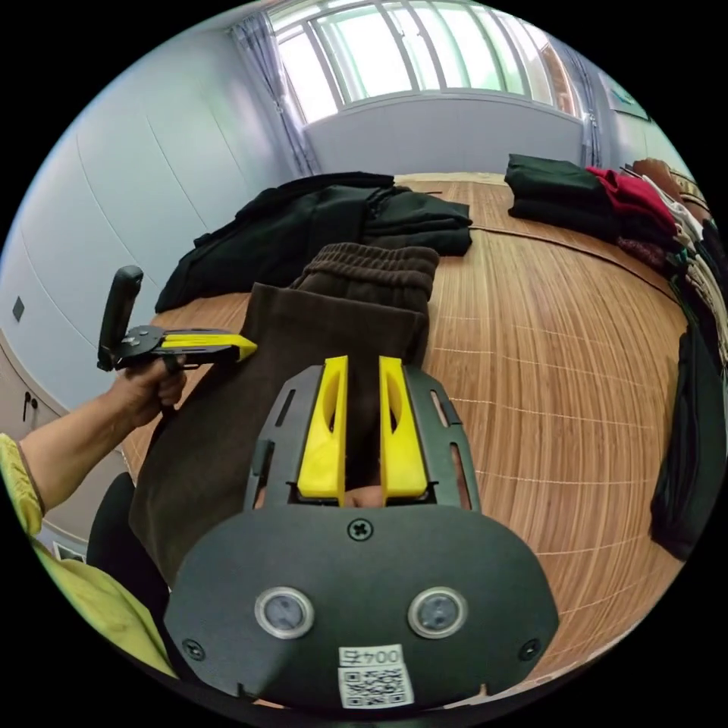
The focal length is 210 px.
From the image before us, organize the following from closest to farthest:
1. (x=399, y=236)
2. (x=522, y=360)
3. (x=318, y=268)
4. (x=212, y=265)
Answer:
(x=522, y=360) < (x=318, y=268) < (x=399, y=236) < (x=212, y=265)

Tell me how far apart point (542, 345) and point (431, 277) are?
166 millimetres

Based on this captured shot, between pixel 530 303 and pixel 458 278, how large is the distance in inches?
4.76

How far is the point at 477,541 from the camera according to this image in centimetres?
3.9

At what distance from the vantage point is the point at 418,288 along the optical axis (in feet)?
0.684

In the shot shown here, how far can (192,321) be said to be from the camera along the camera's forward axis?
1.596 feet

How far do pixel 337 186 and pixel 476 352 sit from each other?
0.496 meters

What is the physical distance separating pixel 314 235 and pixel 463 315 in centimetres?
32.7

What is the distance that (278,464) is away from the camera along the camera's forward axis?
0.065 metres

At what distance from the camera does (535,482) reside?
0.452 ft

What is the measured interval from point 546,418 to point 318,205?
544 mm

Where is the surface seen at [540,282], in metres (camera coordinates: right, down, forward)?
(0.290, -0.145, 0.259)

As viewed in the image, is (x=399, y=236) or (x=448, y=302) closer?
(x=448, y=302)

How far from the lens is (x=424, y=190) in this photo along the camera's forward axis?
25.64 inches

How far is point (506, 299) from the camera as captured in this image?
258 mm

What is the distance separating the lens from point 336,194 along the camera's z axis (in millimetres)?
372

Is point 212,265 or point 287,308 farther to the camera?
point 212,265

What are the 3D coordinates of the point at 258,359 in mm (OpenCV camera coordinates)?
(-140, -13, 251)

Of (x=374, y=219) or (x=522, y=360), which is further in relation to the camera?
(x=374, y=219)

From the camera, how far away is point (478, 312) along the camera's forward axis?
0.845 feet

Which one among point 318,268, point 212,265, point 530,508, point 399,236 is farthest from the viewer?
point 212,265

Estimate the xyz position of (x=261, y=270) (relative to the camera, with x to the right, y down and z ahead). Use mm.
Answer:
(-238, -227, 414)

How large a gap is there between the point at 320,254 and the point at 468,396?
291 mm
